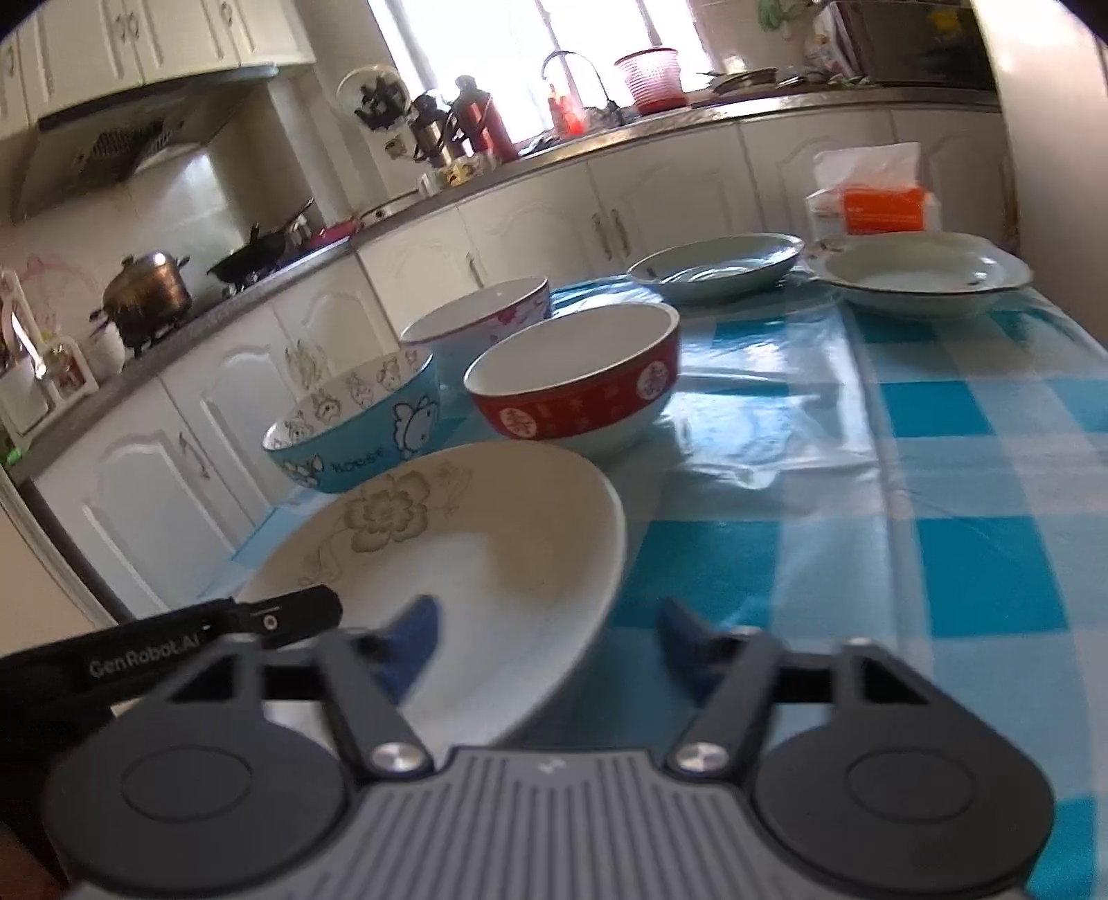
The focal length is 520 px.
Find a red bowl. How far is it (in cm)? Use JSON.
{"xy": [586, 379], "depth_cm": 21.1}
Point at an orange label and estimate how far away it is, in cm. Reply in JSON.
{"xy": [871, 210], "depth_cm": 35.8}
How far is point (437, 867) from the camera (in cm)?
4.0
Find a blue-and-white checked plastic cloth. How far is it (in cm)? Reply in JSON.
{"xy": [840, 473], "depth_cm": 19.1}
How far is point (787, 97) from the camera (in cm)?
83.9
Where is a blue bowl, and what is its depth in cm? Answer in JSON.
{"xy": [363, 423], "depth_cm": 24.7}
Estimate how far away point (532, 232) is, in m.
1.26
